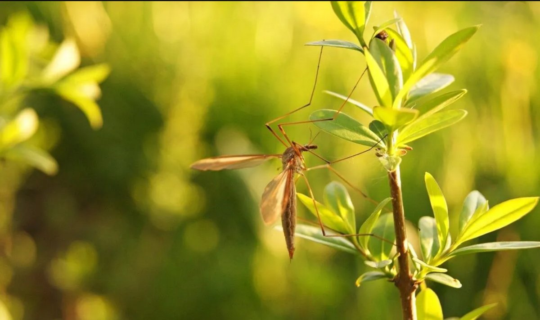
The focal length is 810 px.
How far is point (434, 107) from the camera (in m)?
0.137
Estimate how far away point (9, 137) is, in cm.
20.9
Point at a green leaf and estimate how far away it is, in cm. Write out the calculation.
Pixel: (437, 59)
Opposite edges: (392, 107), (479, 26)
Span in the image = √((479 − 392)² + (107 − 26)²) = 119 px
Physical span ≈ 1.9 cm
Depth = focal length × physical span / span in the image = 810 × 1.9 / 119 = 12.9 cm
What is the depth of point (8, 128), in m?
0.207
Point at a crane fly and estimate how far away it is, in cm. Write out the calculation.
Pixel: (286, 179)
Opposite edges: (263, 221), (364, 70)
Span in the image = √((364 − 263)² + (221 − 70)²) = 182 px
Physical span ≈ 4.1 cm
Depth = focal length × physical span / span in the image = 810 × 4.1 / 182 = 18.2 cm
